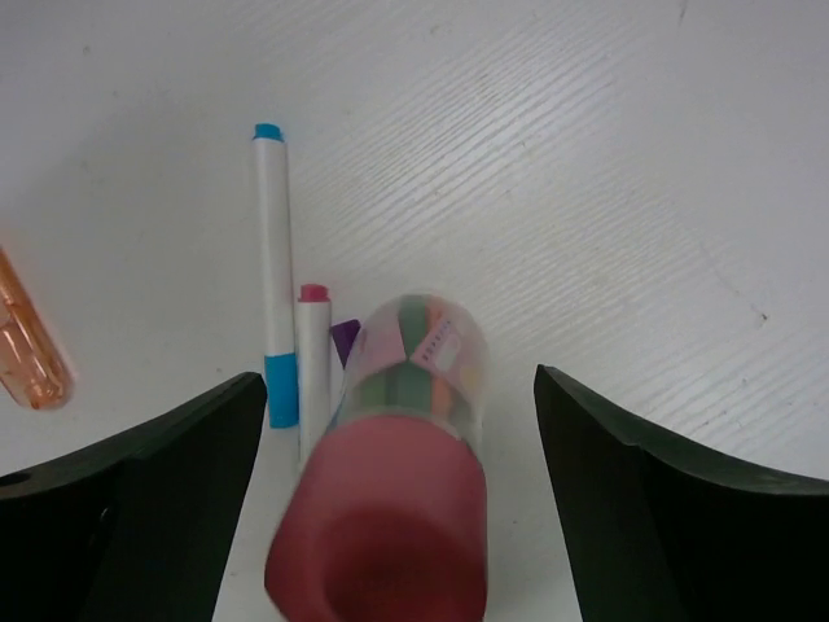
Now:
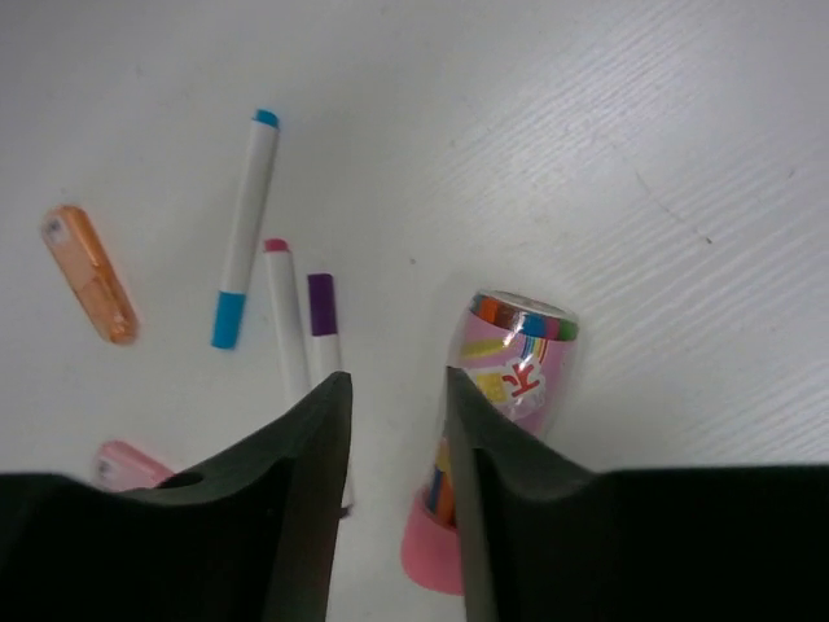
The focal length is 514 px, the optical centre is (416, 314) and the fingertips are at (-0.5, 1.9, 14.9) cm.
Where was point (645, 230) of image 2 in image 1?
[706, 302]
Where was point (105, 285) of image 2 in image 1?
[24, 330]
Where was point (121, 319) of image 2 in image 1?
[46, 376]
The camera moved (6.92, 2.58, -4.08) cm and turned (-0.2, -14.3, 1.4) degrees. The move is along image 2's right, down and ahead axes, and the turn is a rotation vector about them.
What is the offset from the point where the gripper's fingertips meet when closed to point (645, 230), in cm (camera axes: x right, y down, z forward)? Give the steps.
Same point in image 1: (706, 302)
Lens distortion: small
Corrected for the turn = (706, 302) rotated by (0.2, 14.3, -1.4) degrees = (907, 287)
Disparity in x = 907 − 645 = 262 px
Pixels from centre = 907 − 416 = 491 px
Depth = (focal length × move right − pixels from centre × move ahead) / disparity = (514 × 6.92 − 491 × (-4.08)) / 262 = (3556.88 − (-2003.28)) / 262 = 5560.16 / 262 = 21.2 cm
Right of the camera = (x − centre x) × depth / focal length = (645 − 416) × 21.2 / 514 = 9.4 cm
Down from the camera = (y − centre y) × depth / focal length = (230 − 314) × 21.2 / 514 = -3.5 cm
Offset = (right, down, depth) − fingertips = (9.4, -3.5, 21.2) − (-0.5, 1.9, 14.9) = (9.9, -5.4, 6.3) cm
Between the fingers? no
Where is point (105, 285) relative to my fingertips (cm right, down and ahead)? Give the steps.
Same point in image 1: (24, 330)
Lens distortion: small
Corrected for the turn = (24, 330) rotated by (0.2, 14.3, -1.4) degrees = (198, 333)
Disparity in x = 198 − 105 = 93 px
Pixels from centre = 198 − 416 = -218 px
Depth = (focal length × move right − pixels from centre × move ahead) / disparity = (514 × 6.92 − (-218) × (-4.08)) / 93 = (3556.88 − 889.44) / 93 = 2667.44 / 93 = 28.7 cm
Right of the camera ≈ -17.6 cm
Down from the camera ≈ -1.6 cm
Offset = (right, down, depth) − fingertips = (-17.6, -1.6, 28.7) − (-0.5, 1.9, 14.9) = (-17.1, -3.5, 13.8) cm
Between the fingers? no
